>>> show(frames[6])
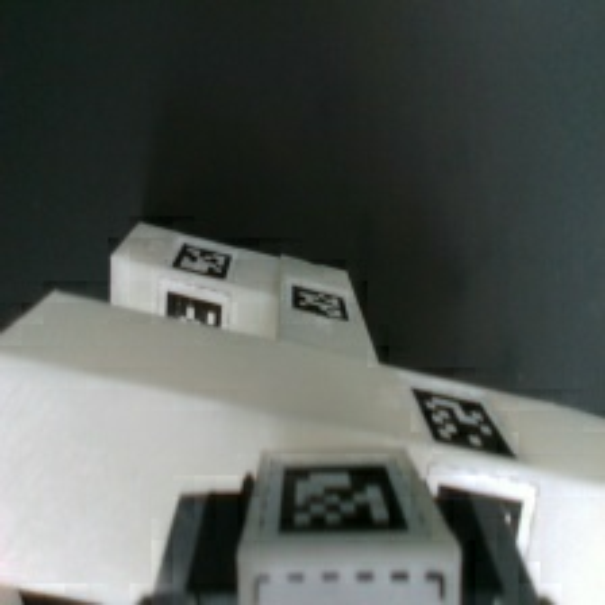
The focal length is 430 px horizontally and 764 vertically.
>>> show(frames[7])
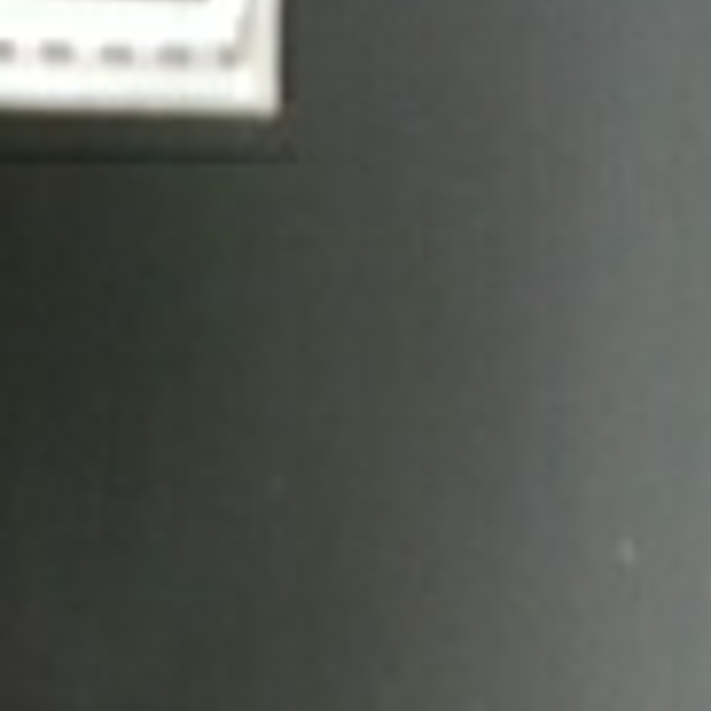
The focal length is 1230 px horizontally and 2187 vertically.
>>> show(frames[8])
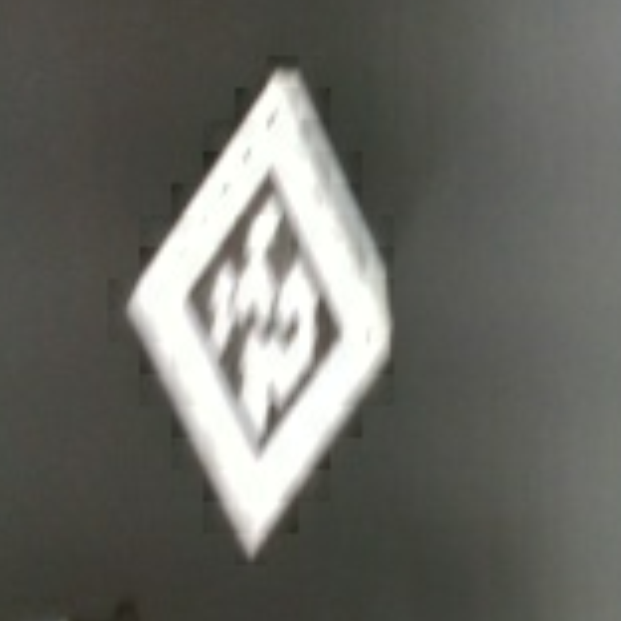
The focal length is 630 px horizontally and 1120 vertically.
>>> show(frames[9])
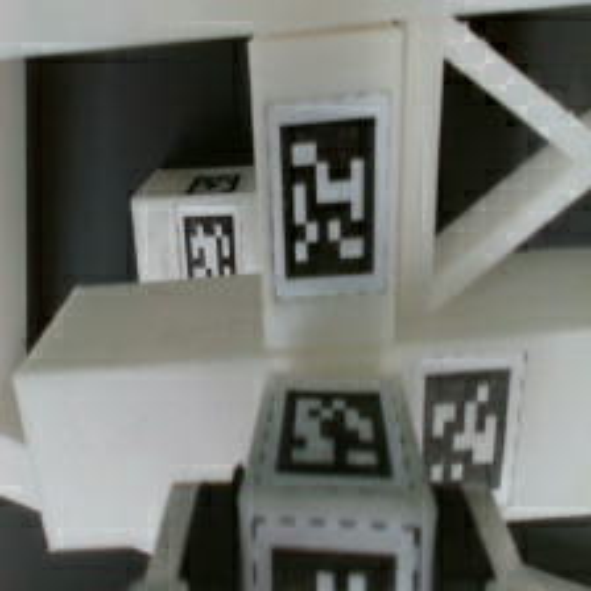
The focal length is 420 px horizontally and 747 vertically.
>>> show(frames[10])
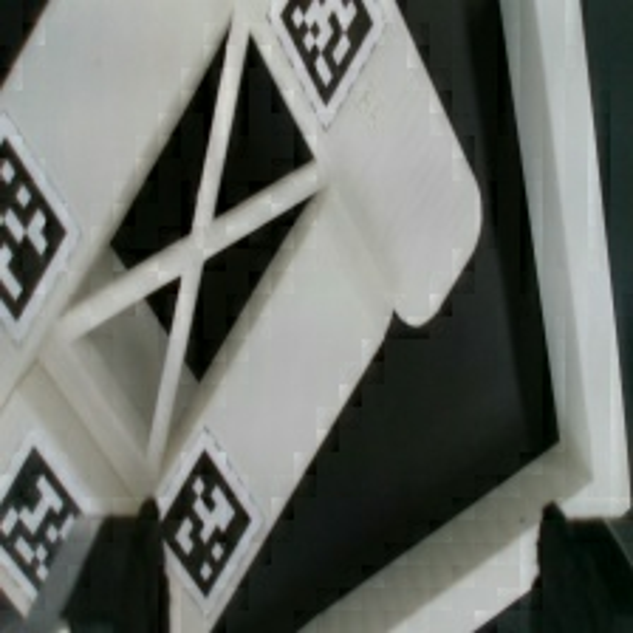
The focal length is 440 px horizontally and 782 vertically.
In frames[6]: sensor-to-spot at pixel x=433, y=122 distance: 184 millimetres
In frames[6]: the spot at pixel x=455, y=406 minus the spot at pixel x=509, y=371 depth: -89 millimetres
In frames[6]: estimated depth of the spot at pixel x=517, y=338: 199 millimetres
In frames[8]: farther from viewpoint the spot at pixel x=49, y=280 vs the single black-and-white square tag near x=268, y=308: the spot at pixel x=49, y=280
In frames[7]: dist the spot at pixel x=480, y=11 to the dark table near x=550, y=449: 31 millimetres
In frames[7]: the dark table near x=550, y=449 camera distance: 146 millimetres
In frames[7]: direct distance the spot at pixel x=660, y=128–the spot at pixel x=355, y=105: 33 millimetres
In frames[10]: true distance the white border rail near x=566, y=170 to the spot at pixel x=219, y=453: 175 millimetres
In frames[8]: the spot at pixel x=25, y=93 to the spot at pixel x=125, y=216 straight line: 24 millimetres
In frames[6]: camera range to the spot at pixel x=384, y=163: 186 millimetres
